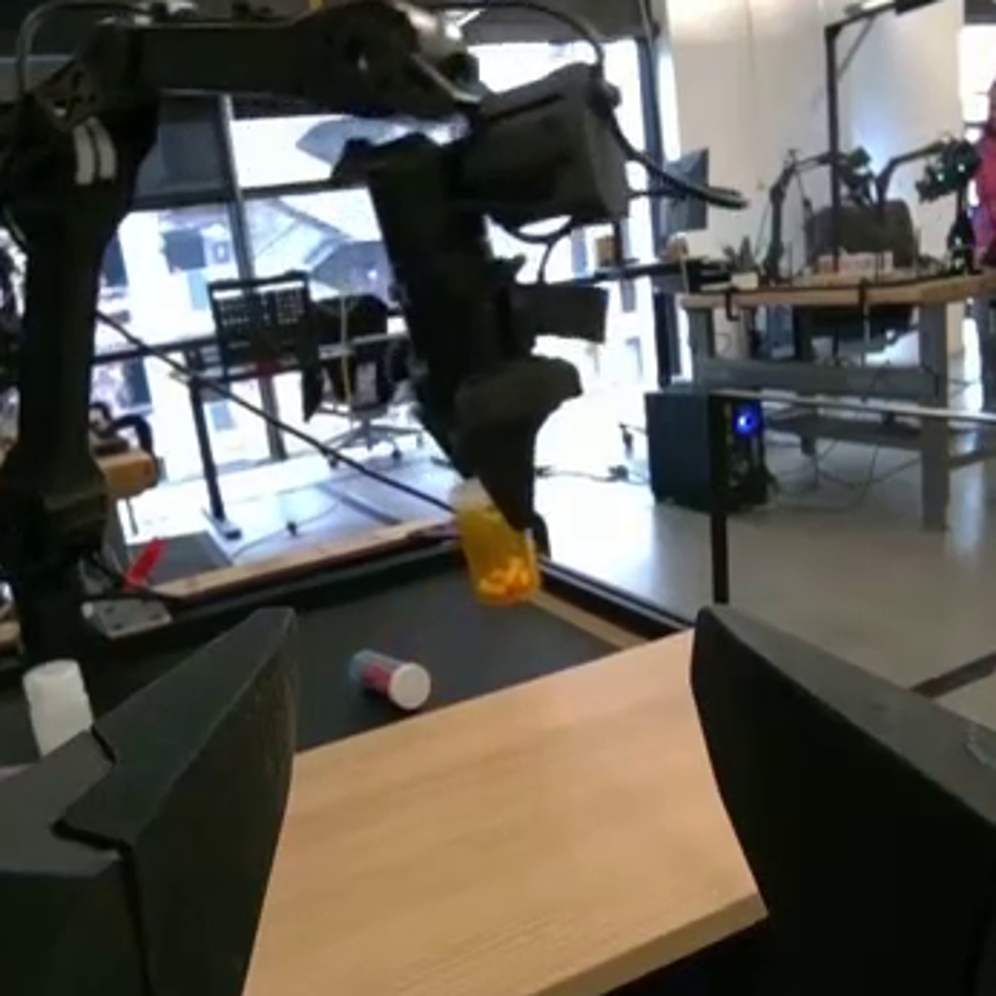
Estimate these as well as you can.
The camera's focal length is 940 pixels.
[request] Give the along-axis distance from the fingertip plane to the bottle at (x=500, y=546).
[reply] Around 39.2 centimetres
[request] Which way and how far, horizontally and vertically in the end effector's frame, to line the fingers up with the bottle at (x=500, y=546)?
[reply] Right: 3.1 centimetres / down: 15.6 centimetres
